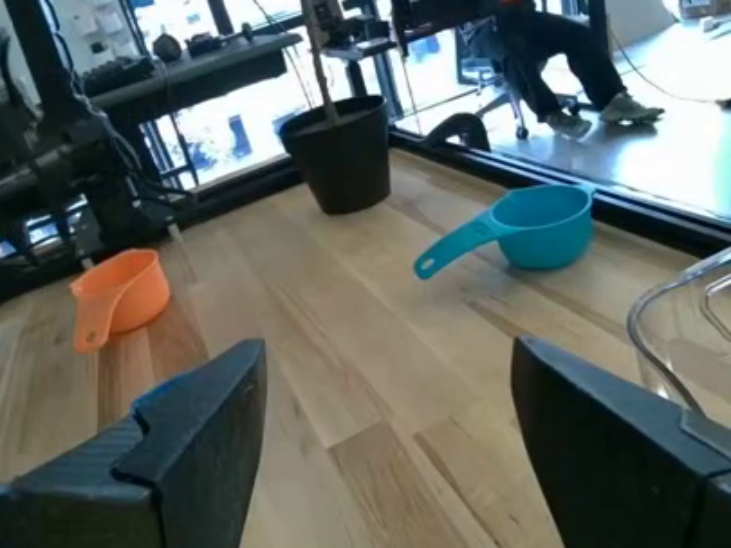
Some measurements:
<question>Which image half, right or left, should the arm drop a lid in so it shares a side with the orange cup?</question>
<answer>Left</answer>
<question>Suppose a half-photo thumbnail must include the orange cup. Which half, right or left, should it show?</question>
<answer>Left</answer>
